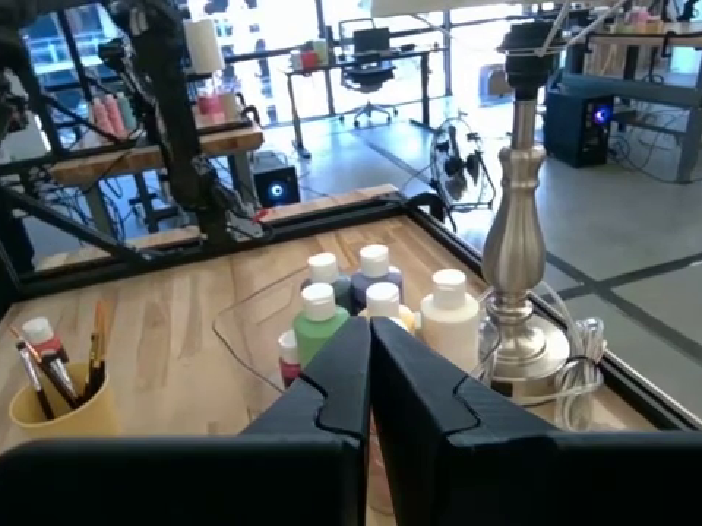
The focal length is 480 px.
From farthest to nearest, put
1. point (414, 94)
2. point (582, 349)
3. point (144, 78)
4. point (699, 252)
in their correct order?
point (414, 94) → point (699, 252) → point (144, 78) → point (582, 349)

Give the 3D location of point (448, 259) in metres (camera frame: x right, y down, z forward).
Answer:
(0.155, -0.006, 0.770)

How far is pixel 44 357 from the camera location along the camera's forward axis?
1.407ft

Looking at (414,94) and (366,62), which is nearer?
(366,62)

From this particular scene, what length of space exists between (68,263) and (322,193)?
2369mm

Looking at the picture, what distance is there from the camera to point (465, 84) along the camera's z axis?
15.483ft

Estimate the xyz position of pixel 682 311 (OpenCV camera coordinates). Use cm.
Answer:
(129.1, 19.1, 189.4)

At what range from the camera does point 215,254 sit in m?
0.86

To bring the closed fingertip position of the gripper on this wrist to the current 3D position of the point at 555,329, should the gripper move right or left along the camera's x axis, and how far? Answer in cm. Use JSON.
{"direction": "right", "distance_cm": 21.6}

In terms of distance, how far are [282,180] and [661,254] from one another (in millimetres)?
1874

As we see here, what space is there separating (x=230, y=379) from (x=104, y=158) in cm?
136.6

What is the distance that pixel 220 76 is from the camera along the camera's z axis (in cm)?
240.2

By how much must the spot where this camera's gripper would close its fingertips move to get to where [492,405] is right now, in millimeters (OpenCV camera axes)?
(13, 2, -43)

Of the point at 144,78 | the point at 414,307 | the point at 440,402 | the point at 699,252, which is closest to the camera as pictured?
the point at 440,402

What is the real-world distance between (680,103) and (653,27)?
18.84 inches

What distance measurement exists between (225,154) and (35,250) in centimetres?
87.2

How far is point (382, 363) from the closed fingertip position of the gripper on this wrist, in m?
0.02

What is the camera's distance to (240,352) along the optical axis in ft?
2.00

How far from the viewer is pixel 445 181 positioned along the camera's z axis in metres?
2.61

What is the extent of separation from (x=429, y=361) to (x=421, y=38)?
4436 millimetres

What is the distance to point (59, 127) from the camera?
177.6cm

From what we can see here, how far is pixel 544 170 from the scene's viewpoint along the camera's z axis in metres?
3.42

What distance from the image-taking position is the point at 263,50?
3.60 metres

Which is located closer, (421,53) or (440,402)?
(440,402)

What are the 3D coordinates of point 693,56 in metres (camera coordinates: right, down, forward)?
(2.074, -1.253, 2.932)

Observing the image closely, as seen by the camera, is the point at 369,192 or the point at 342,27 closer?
the point at 369,192

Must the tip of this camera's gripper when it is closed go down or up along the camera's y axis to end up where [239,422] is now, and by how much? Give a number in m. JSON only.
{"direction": "down", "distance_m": 0.152}
